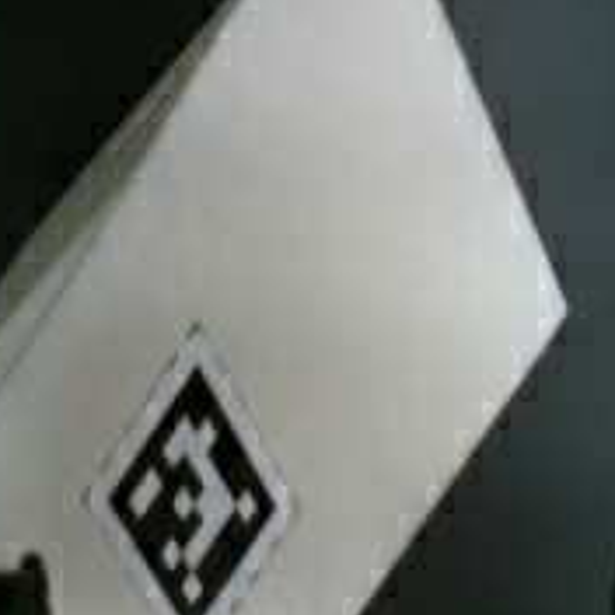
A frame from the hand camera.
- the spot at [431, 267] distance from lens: 91 mm
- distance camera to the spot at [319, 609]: 96 mm
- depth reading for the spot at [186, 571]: 91 mm
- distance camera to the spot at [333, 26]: 83 mm
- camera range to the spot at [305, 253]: 87 mm
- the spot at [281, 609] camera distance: 95 mm
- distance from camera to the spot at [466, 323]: 93 mm
